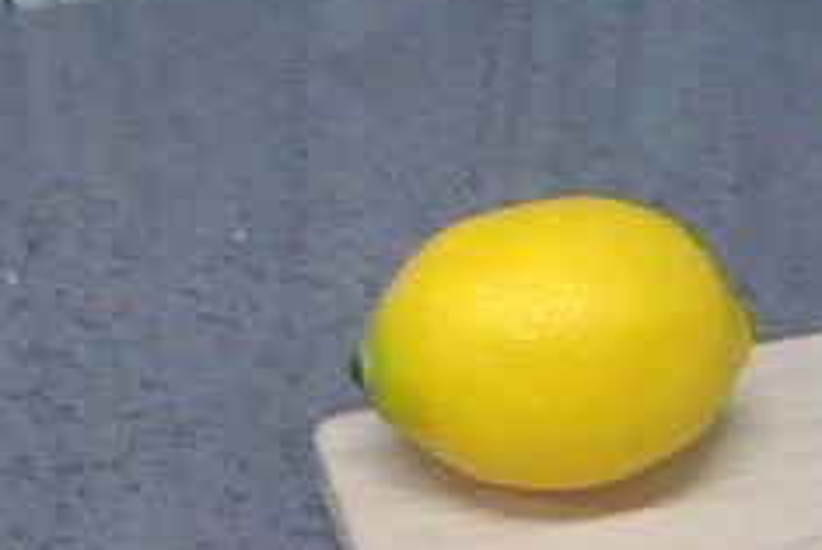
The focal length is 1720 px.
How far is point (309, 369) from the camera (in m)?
0.48
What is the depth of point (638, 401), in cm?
37.1
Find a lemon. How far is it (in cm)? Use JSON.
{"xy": [561, 341], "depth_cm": 36.5}
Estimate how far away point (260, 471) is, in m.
0.45
